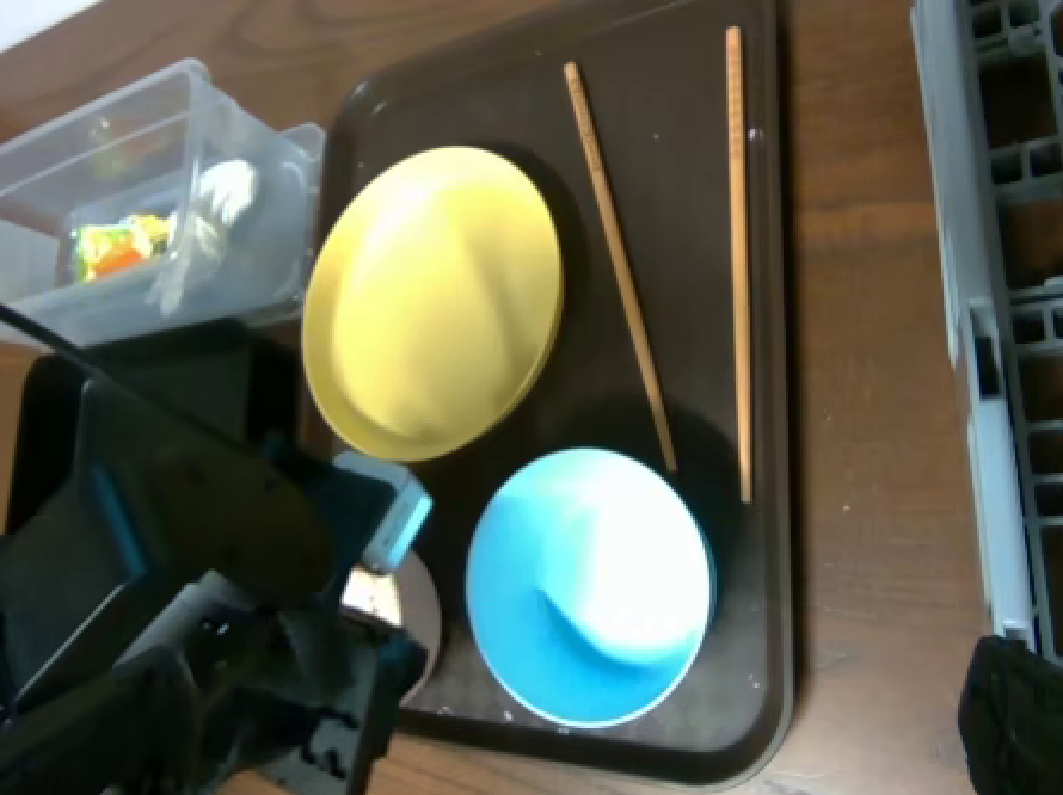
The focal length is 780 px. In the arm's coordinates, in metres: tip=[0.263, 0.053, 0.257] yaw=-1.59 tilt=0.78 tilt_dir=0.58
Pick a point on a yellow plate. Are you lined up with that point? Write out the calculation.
Yellow plate: pixel (431, 323)
Where the gripper would land if lowered straight down: (876, 617)
Gap right in the picture: about -0.232 m
Gap up in the picture: about 0.162 m
Picture right, in the arm's axes = (cos(yaw), sin(yaw)) = (cos(-1.59), sin(-1.59)) = (-0.019, -1.000)
Picture up, in the arm's axes = (-sin(yaw), cos(yaw)) = (1.000, -0.019)
Move = gap right * picture right + gap up * picture up = -0.232 * (-0.019, -1.000) + 0.162 * (1.000, -0.019) = (0.166, 0.229) m
Goal = tip + move = (0.263, 0.053) + (0.166, 0.229) = (0.429, 0.282) m
Distance to move = sqrt(0.166^2 + 0.229^2) = 0.283 m
Lined up (within 0.02 m)? 0.283 >= 0.02, so no
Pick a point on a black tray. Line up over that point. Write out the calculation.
Black tray: pixel (478, 96)
Where the gripper would land if lowered straight down: (876, 617)
Gap right in the picture: about -0.202 m
Gap up in the picture: about 0.299 m
Picture right, in the arm's axes = (cos(yaw), sin(yaw)) = (cos(-1.59), sin(-1.59)) = (-0.019, -1.000)
Picture up, in the arm's axes = (-sin(yaw), cos(yaw)) = (1.000, -0.019)
Move = gap right * picture right + gap up * picture up = -0.202 * (-0.019, -1.000) + 0.299 * (1.000, -0.019) = (0.303, 0.196) m
Goal = tip + move = (0.263, 0.053) + (0.303, 0.196) = (0.566, 0.249) m
Distance to move = sqrt(0.303^2 + 0.196^2) = 0.361 m
Lined up before the move (within 0.02 m)? 0.361 >= 0.02, so no
